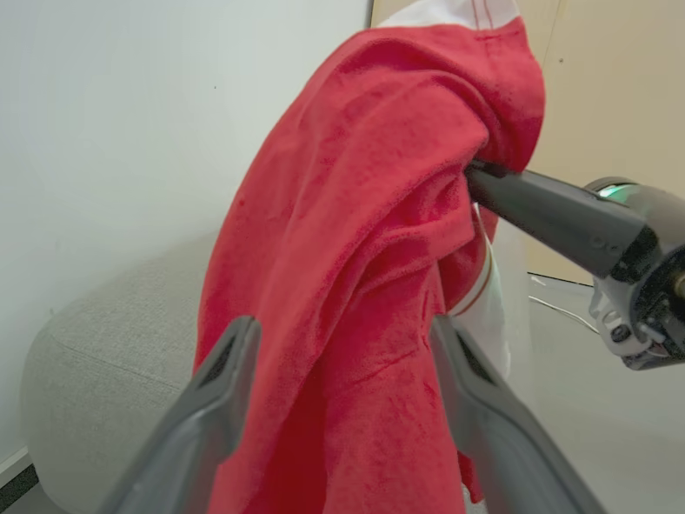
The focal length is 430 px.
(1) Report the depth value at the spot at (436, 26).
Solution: About 179 mm.
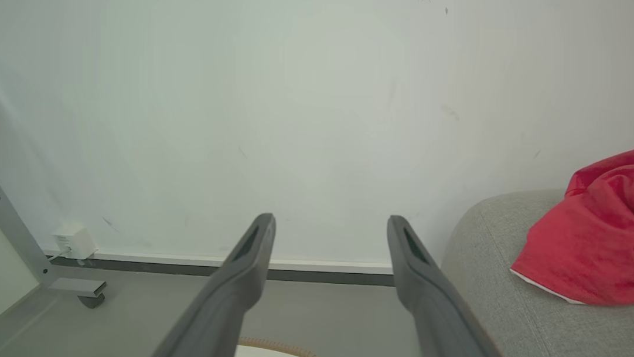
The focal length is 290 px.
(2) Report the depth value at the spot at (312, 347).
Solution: About 576 mm.
